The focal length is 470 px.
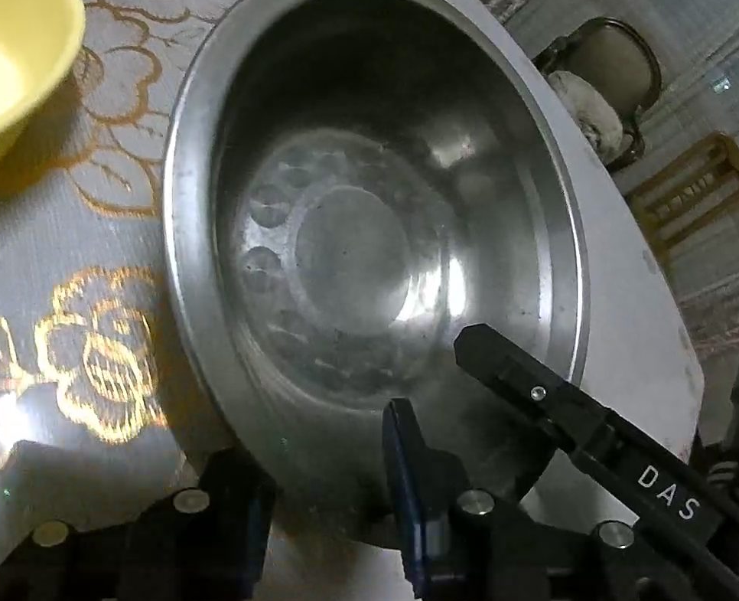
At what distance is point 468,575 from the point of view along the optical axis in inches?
2.68

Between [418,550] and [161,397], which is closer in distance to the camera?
[418,550]

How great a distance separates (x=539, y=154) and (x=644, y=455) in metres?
0.131

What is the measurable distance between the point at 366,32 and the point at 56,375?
158 mm

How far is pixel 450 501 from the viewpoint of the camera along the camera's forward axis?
0.270 feet

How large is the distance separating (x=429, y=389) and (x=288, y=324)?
62 millimetres

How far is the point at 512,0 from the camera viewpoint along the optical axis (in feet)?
6.371

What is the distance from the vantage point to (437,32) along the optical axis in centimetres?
16.1

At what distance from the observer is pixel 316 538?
5.95 inches

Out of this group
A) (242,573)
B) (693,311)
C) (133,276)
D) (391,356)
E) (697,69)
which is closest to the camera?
(242,573)

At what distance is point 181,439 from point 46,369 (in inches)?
1.95

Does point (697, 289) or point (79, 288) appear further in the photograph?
point (697, 289)

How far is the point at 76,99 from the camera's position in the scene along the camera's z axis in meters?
0.155

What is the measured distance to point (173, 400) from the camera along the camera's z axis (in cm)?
14.1

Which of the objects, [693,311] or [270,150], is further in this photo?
[693,311]

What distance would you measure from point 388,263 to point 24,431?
144 mm

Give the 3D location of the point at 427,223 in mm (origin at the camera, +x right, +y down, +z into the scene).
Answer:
(25, -32, 196)

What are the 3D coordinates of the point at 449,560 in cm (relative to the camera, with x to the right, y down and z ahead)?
(1.4, 4.4, 7.0)

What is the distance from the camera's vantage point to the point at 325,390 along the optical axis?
0.158m

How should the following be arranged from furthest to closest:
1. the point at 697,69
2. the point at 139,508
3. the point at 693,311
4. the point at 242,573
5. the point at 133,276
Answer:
1. the point at 693,311
2. the point at 697,69
3. the point at 133,276
4. the point at 139,508
5. the point at 242,573

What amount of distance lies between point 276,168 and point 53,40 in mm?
100

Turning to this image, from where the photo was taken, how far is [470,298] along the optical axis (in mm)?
197

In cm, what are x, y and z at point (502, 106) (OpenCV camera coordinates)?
(6.0, -8.4, 18.7)
